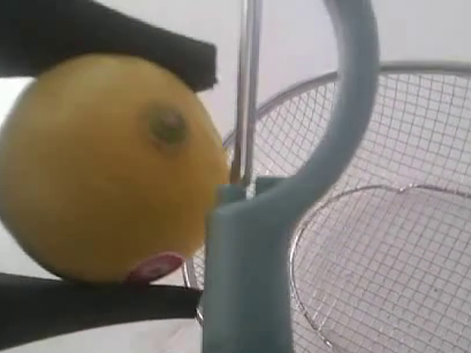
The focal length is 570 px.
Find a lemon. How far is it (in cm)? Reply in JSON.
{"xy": [97, 167], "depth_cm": 12.2}
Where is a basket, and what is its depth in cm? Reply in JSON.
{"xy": [448, 289], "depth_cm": 33.0}
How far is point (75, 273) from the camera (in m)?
0.134
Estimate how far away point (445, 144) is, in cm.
35.1
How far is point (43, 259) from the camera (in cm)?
13.3
